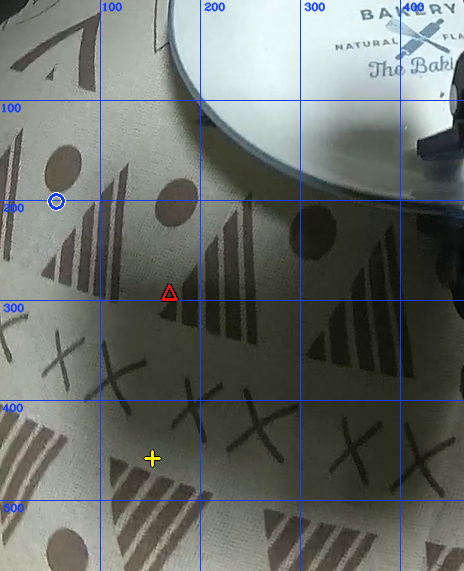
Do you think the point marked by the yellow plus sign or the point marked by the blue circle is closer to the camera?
That's the point marked by the yellow plus sign.
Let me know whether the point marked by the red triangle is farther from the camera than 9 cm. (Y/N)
Y
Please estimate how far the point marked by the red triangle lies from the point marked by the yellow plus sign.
Roughly 5.0 cm.
